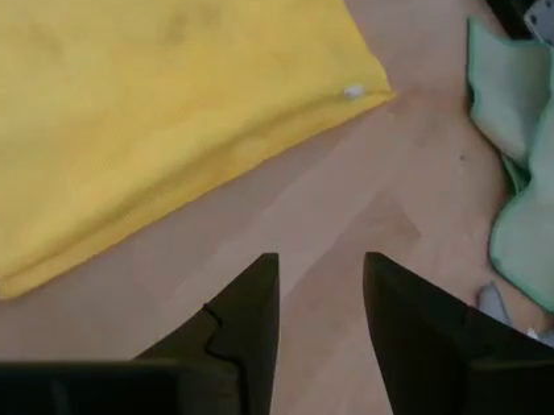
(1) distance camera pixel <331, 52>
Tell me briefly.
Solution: From the lens, pixel <331, 52> is about 0.31 meters away.
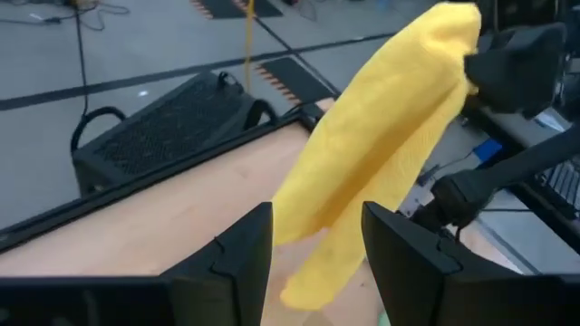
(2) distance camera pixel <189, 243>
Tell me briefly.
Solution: From the lens, pixel <189, 243> is about 0.42 meters away.
